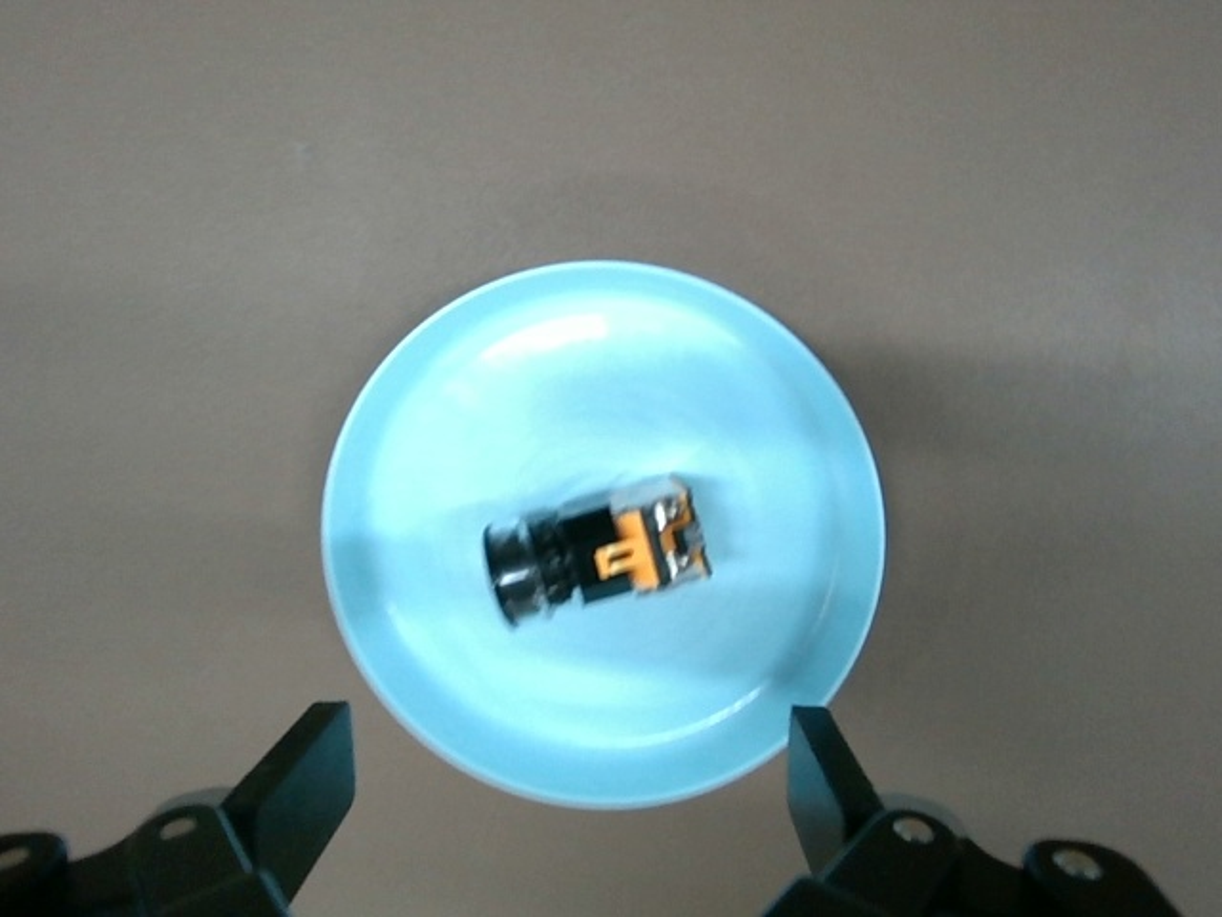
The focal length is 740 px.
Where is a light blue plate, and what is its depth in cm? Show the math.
Pixel: (583, 377)
Edge pixels: (409, 726), (796, 340)
Size in pixels = sqrt((796 - 409)^2 + (726 - 340)^2) = 547 px
Actual size: about 18.6 cm
Distance = focal length * actual size / size in pixels = 740 * 18.6 / 547 = 25.2 cm
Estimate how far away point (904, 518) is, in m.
0.255
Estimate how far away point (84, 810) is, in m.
0.293
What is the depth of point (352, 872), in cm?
29.1
